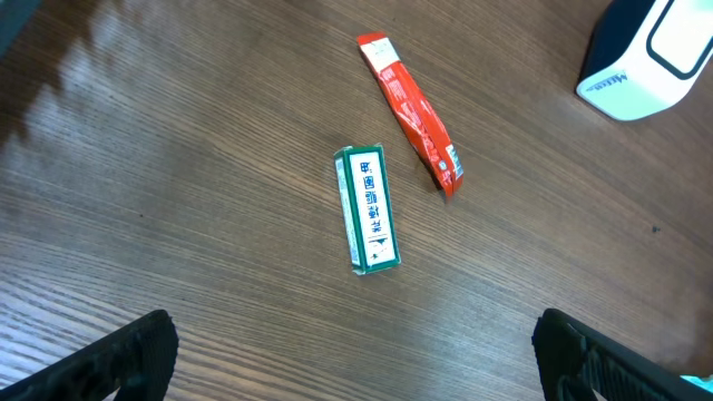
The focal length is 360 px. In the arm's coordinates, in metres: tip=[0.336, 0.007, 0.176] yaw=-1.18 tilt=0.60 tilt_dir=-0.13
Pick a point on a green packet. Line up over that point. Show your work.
Green packet: at (360, 165)
Spot straight below the gripper: (274, 258)
Gap right in the picture ≈ 0.058 m
Gap up in the picture ≈ 0.070 m
Picture right, in the arm's axes = (cos(yaw), sin(yaw)) = (cos(-1.18), sin(-1.18)) = (0.381, -0.925)
Picture up, in the arm's axes = (-sin(yaw), cos(yaw)) = (0.925, 0.381)
Move = gap right * picture right + gap up * picture up = 0.058 * (0.381, -0.925) + 0.070 * (0.925, 0.381) = (0.087, -0.027) m
Target = tip + move = (0.336, 0.007) + (0.087, -0.027) = (0.423, -0.020) m
Length of the move = sqrt(0.087^2 + (-0.027)^2) = 0.091 m
Lined up already (within 0.02 m)? 0.091 >= 0.02, so no
